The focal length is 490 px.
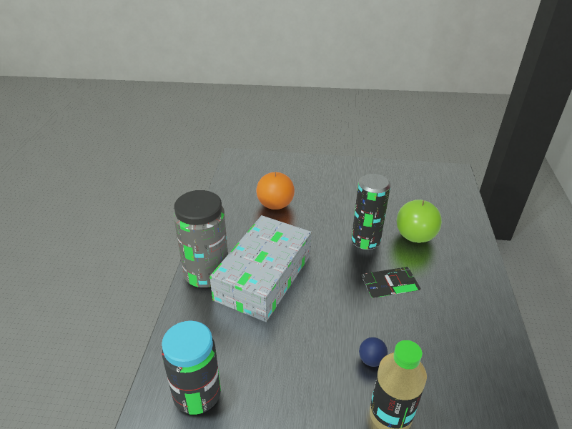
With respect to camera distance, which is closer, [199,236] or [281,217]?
[199,236]

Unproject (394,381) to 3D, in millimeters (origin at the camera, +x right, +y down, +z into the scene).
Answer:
(124, 190, 561)

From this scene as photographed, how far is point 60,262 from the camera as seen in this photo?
196.5 cm

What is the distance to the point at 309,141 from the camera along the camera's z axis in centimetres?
270.9

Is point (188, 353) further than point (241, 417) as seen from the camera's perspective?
No

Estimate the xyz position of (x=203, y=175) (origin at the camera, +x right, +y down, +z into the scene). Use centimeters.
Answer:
(-41.1, -19.4, 244.6)

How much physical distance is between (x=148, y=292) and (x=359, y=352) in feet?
4.319

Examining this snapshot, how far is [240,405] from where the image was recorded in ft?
2.121

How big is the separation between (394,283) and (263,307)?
0.757 ft

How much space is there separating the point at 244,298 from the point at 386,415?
0.861 ft

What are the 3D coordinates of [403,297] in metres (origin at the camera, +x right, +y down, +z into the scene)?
(0.190, 0.134, 0.795)

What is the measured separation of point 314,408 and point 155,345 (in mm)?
247

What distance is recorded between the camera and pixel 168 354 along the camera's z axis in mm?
567

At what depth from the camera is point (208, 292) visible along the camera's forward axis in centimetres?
79.7

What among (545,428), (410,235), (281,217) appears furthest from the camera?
(281,217)

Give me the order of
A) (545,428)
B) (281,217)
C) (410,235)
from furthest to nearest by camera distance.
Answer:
(281,217) > (410,235) > (545,428)

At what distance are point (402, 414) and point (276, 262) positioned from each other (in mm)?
292

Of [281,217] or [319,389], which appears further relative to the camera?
[281,217]

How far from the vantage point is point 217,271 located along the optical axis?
29.76 inches

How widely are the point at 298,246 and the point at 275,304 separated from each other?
0.333ft

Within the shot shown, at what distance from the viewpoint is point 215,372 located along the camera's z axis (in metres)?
0.610

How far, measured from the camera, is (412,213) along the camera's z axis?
33.77 inches

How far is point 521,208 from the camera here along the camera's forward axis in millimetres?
1981
